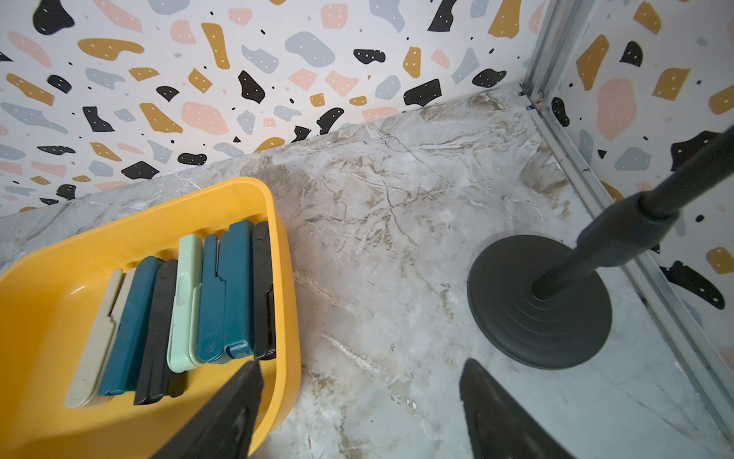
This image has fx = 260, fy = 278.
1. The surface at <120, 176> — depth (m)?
roughly 0.455 metres
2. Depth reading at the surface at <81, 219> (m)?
roughly 0.429 metres
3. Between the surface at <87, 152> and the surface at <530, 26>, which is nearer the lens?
the surface at <530, 26>
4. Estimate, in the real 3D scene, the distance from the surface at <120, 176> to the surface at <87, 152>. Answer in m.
roughly 0.054 metres
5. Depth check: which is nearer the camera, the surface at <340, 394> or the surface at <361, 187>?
the surface at <340, 394>
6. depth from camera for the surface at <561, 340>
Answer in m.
roughly 0.212 metres
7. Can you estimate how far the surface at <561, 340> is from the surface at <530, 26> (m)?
roughly 0.361 metres
